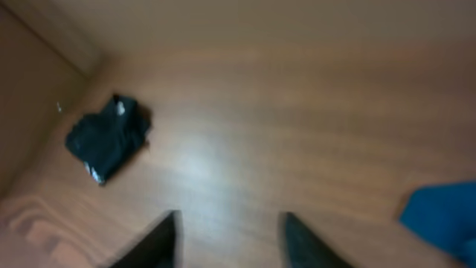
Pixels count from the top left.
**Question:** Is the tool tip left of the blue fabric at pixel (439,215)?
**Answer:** Yep

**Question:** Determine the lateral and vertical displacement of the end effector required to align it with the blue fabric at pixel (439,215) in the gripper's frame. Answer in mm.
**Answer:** Move 287 millimetres to the right and 175 millimetres down.

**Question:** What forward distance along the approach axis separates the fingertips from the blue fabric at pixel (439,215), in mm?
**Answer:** About 190 millimetres, forward only.

